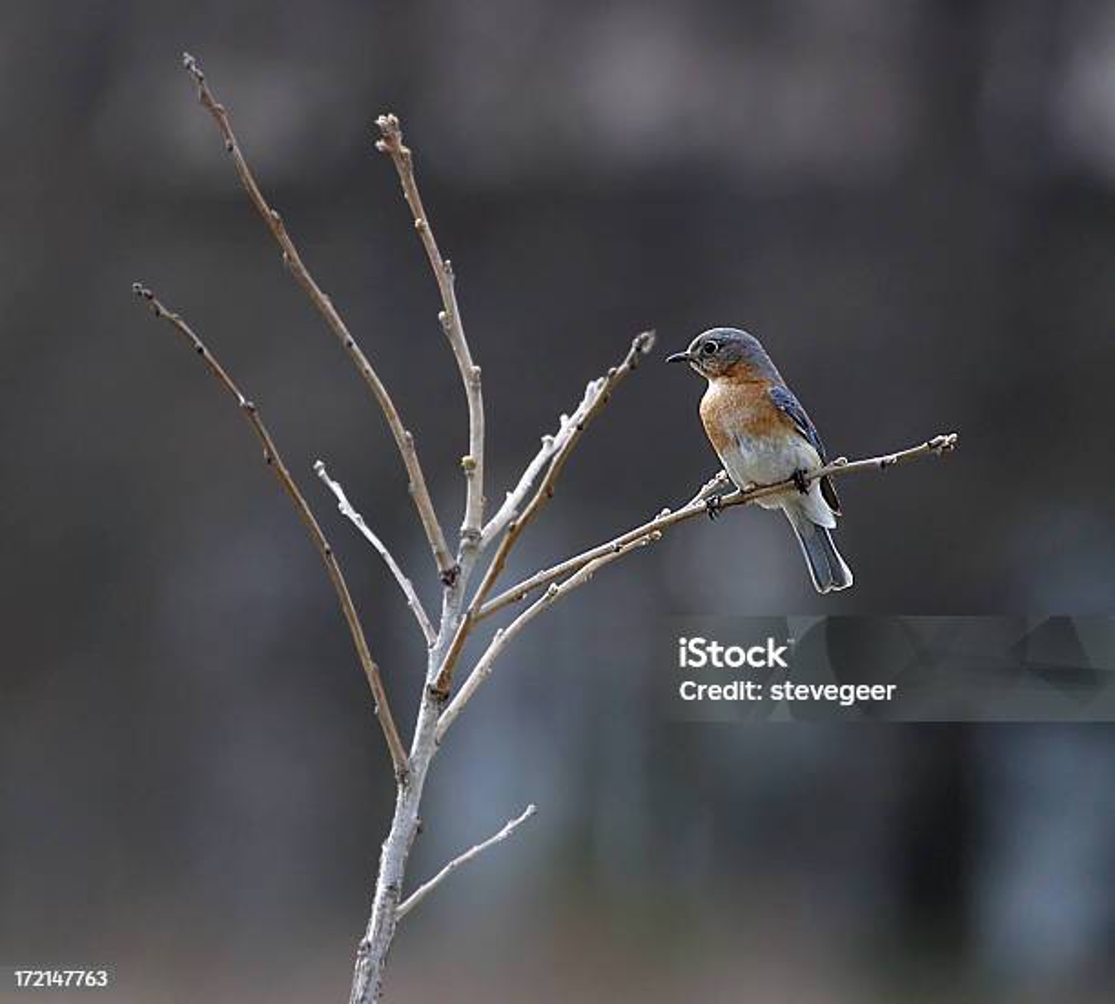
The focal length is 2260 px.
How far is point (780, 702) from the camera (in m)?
1.699
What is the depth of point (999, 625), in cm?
175.9
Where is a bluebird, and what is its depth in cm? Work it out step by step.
Location: (767, 441)
Edge pixels: (709, 330), (846, 587)
Apparent span = sqrt((846 - 709)^2 + (587 - 330)^2) = 291 px
True span ≈ 16.0 cm
Distance = focal length * true span / apparent span = 2260 * 16.0 / 291 = 124.3 cm
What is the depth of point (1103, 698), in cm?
176.1
